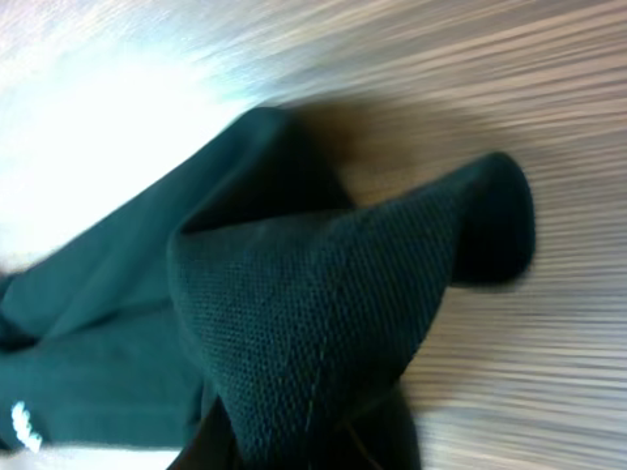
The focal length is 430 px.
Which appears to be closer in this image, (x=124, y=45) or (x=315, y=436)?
(x=315, y=436)

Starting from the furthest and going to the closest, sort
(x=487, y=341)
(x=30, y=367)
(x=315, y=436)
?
1. (x=30, y=367)
2. (x=487, y=341)
3. (x=315, y=436)

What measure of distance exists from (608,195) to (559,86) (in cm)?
3.9

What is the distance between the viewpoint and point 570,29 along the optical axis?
0.464ft

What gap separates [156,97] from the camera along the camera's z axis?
218 mm

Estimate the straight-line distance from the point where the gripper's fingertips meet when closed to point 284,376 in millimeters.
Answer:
23

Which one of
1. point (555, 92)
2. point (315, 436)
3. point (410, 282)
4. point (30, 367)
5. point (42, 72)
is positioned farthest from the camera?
point (30, 367)

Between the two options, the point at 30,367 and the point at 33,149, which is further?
the point at 30,367

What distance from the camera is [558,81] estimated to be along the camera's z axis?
14.6 centimetres

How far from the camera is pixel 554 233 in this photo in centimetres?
15.5

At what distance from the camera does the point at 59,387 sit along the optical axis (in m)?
0.287

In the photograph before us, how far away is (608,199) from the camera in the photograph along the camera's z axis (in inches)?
5.78

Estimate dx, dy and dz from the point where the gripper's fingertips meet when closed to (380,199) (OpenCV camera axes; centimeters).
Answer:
(3.5, -4.9, 8.4)

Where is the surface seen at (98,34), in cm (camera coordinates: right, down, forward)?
(-12.0, -11.2, 22.6)

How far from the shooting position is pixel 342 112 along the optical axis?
17.8 cm

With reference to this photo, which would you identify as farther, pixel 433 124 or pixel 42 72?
pixel 42 72

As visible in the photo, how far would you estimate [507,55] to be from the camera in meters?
0.150

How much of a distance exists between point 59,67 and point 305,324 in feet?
0.834

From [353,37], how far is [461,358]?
5.40 inches

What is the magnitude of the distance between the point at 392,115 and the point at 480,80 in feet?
0.108

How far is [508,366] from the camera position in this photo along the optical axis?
6.73 inches

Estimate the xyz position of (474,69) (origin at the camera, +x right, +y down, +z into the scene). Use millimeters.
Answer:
(57, -59, 155)

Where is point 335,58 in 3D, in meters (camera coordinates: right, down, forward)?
(0.009, -0.073, 0.175)

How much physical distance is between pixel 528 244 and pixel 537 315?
27 mm

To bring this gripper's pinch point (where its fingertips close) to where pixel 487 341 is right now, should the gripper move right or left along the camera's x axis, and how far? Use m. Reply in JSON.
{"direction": "right", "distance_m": 0.076}

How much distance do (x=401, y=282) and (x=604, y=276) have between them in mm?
103

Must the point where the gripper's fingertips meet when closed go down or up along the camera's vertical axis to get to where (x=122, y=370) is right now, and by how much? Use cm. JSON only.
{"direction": "down", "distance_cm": 5.0}
